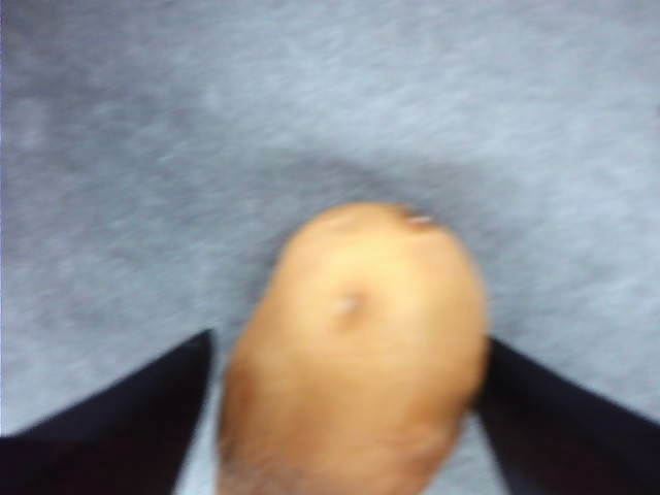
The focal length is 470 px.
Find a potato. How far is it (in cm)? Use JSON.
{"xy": [356, 362], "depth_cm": 8.9}
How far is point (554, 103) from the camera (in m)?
0.123
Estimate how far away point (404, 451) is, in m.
0.089
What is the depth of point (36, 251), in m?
0.168
